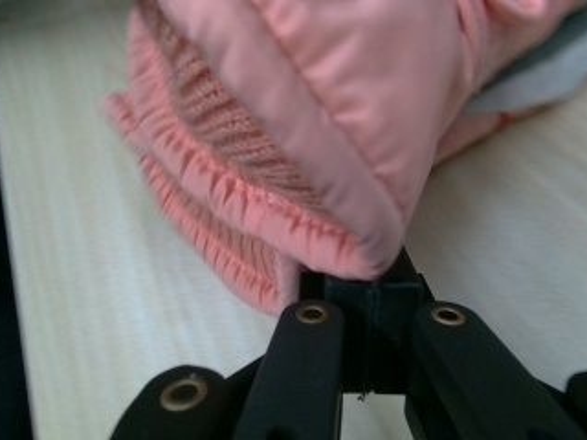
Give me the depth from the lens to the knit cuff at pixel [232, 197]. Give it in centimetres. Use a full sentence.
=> The camera is 9.8 cm from the knit cuff at pixel [232, 197].
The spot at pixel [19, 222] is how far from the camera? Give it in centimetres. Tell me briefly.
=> About 18.8 cm.
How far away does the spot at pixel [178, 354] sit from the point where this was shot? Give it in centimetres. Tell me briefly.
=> Looks like 13.6 cm.
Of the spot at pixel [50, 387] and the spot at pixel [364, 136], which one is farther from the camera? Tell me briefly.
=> The spot at pixel [50, 387], I'd say.
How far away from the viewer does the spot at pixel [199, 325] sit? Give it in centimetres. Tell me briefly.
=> The depth is 13.9 cm.
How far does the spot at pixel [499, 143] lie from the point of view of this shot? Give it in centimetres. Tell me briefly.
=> Approximately 13.8 cm.
